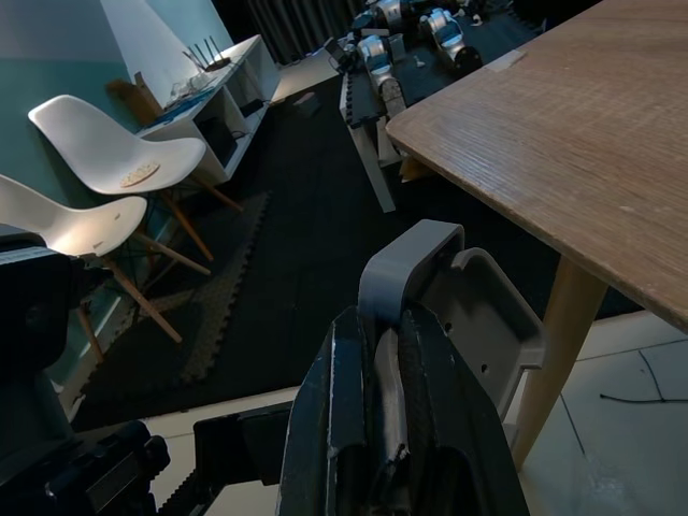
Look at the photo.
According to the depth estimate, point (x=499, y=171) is 28.3 cm from the camera.
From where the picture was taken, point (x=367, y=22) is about 153.0 cm away.
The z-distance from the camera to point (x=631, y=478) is 72.2 cm.
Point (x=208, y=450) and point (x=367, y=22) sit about 162.6 cm from each other.
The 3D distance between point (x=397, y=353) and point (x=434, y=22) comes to 133.9 cm.
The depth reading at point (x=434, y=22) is 122.8 cm.
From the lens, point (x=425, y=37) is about 135.4 cm away.
